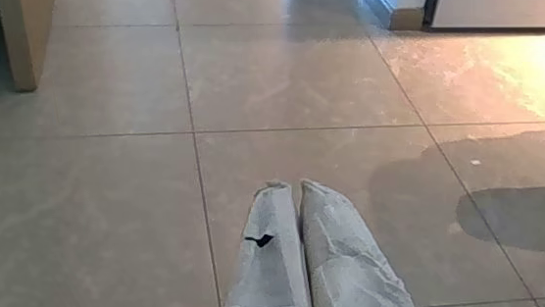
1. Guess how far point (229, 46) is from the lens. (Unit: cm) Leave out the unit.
198.2
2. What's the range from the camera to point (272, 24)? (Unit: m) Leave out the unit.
2.138
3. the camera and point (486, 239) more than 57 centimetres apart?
Yes.
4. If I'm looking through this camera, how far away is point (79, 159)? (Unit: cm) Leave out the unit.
145.5
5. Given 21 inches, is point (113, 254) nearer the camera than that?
No.
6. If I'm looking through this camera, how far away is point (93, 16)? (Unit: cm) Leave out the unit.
207.4
